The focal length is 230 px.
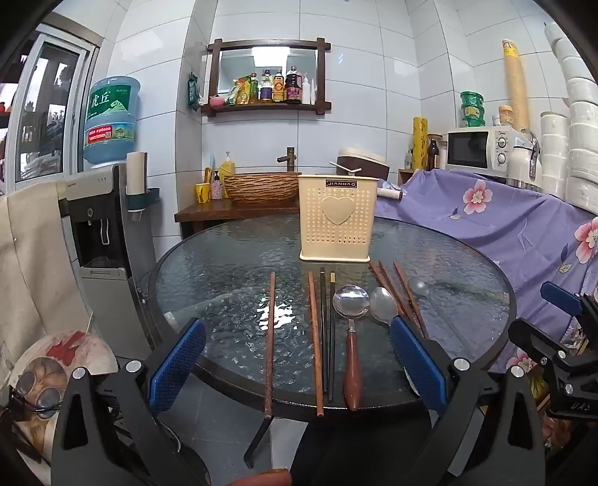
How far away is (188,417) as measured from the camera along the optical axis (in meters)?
0.677

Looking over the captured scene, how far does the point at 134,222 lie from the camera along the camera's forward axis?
79.0 cm

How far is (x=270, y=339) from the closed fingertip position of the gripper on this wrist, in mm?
111

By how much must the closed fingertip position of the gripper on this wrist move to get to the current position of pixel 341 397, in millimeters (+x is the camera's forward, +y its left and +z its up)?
(26, -35, -84)

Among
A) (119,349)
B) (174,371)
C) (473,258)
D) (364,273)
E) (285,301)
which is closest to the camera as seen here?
(174,371)

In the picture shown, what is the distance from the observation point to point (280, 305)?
0.962ft

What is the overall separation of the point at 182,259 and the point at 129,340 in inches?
32.88

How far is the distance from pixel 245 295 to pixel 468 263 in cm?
46.6

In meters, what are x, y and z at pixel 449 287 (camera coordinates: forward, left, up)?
(0.321, -0.252, -0.060)

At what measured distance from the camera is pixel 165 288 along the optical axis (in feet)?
1.063

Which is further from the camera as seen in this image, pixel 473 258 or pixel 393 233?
pixel 393 233

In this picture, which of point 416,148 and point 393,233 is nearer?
point 393,233

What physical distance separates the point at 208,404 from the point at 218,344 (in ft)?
2.718

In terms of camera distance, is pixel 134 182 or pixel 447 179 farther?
pixel 447 179

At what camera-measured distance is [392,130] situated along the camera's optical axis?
1.310 metres

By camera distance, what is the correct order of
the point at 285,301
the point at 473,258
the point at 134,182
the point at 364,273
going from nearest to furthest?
1. the point at 285,301
2. the point at 364,273
3. the point at 473,258
4. the point at 134,182

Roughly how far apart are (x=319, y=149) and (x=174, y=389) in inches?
56.64

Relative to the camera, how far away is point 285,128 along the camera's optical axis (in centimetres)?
125.0

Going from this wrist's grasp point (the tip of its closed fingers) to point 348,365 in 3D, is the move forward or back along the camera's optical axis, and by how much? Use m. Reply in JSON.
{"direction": "forward", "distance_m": 0.052}

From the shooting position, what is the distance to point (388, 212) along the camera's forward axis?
0.956 metres

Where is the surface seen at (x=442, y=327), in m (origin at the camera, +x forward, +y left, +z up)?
(0.232, -0.177, -0.094)

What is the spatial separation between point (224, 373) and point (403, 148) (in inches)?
64.80

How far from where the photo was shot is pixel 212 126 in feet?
3.898

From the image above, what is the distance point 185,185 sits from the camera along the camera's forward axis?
1.021m

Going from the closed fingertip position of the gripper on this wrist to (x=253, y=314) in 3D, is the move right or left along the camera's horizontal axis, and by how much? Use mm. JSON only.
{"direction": "left", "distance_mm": 55}

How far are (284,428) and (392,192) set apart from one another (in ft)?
3.472

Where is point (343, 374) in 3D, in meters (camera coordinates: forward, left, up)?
(0.184, -0.040, -0.111)
